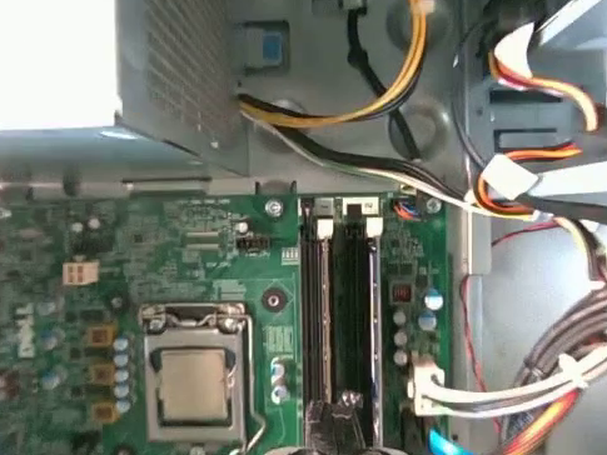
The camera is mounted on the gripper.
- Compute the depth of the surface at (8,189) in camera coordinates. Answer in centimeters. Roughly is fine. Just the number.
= 24
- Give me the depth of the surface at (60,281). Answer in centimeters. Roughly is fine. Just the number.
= 24
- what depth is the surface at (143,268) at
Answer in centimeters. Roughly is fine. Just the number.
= 23
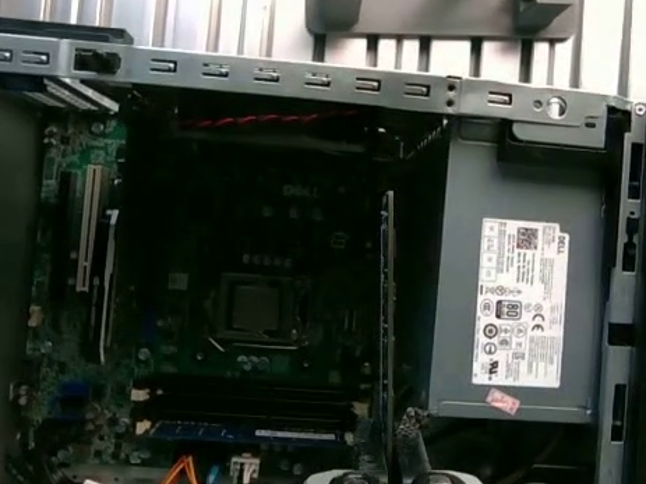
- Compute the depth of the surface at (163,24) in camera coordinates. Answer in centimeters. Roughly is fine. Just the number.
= 41
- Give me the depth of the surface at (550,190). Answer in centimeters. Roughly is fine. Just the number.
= 26
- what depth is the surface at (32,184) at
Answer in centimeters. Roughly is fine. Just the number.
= 39
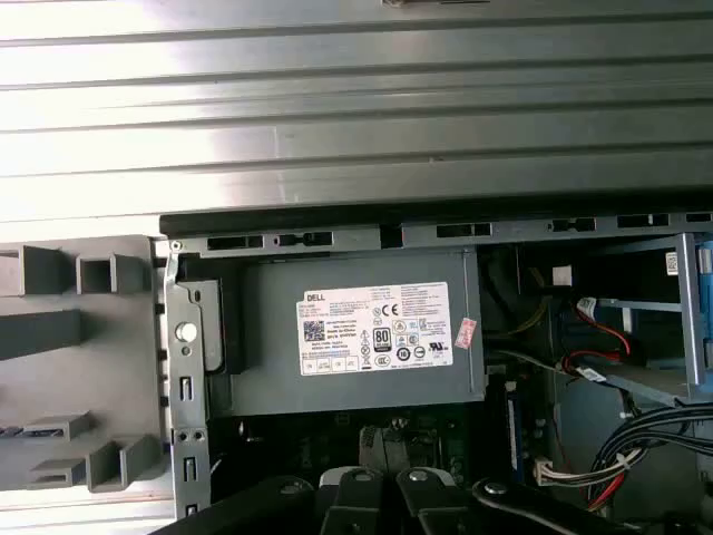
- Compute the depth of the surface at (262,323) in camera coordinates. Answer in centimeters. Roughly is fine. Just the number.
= 22
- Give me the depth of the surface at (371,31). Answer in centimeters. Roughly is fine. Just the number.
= 39
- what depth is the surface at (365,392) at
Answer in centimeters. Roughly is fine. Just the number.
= 22
